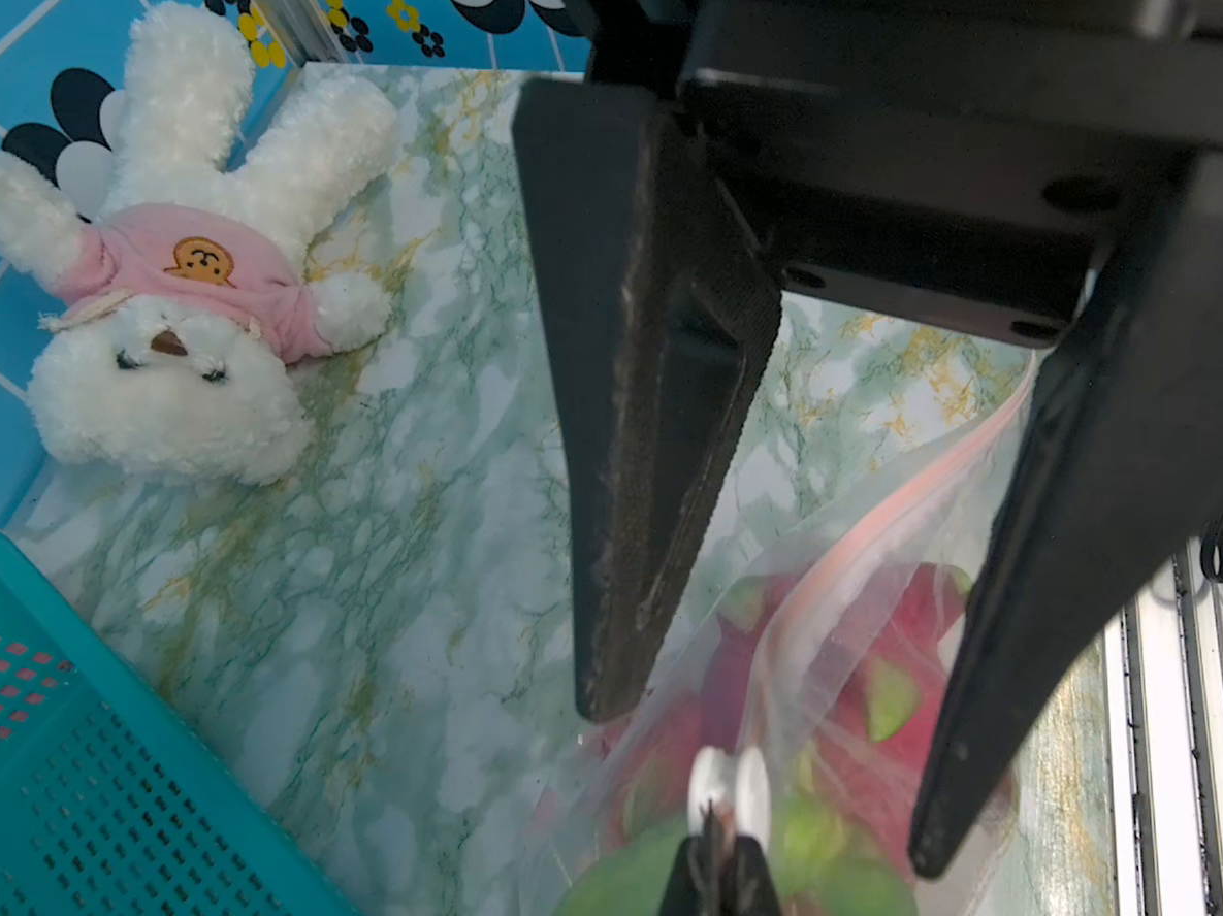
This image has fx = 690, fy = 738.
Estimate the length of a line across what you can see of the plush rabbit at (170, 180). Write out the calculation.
Real span ~ 30.8 cm
Opposite edges: (157, 473), (178, 4)
Apparent span = sqrt((178 - 157)**2 + (473 - 4)**2) = 469 px
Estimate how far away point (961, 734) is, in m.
0.08
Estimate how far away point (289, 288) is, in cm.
47.9
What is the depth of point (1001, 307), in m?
0.11
